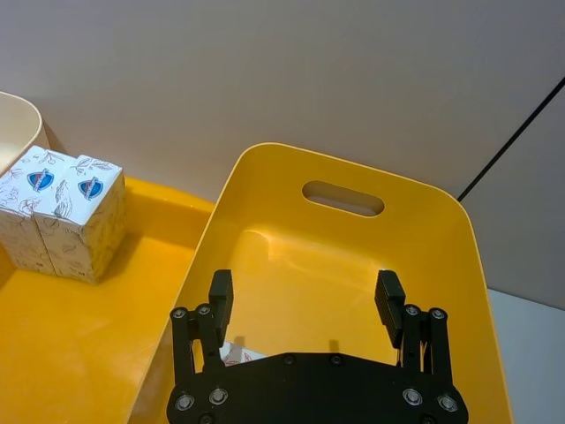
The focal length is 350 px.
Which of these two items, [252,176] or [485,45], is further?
[252,176]

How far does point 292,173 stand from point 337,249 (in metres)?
0.109

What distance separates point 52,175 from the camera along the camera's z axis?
25.5 centimetres

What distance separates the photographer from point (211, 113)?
0.977 ft

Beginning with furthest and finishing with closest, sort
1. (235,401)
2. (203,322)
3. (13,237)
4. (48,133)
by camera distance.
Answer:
(48,133)
(13,237)
(203,322)
(235,401)

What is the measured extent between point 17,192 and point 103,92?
11.7cm

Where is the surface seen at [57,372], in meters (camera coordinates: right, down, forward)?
(-0.175, 0.124, 0.266)

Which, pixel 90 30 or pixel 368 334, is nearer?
pixel 90 30

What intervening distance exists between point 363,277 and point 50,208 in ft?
0.947

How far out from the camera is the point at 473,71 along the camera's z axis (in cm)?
22.6

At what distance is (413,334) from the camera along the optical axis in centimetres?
13.9

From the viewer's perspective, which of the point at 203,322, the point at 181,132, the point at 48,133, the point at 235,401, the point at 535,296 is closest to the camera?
the point at 235,401

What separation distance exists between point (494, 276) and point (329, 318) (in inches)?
7.75

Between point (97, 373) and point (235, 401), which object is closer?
point (235, 401)

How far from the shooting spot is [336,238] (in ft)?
1.221

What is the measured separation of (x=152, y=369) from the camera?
18.1cm

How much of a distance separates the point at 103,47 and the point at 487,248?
0.396 meters

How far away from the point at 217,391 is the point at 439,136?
0.793ft

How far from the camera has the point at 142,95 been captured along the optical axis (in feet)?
0.981

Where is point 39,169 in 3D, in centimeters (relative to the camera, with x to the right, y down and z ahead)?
(-18.1, -3.2, 25.4)

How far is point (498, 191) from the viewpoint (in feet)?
0.967

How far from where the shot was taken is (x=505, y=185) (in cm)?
28.9

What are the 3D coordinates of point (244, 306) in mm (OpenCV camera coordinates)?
(-37, 90, 330)
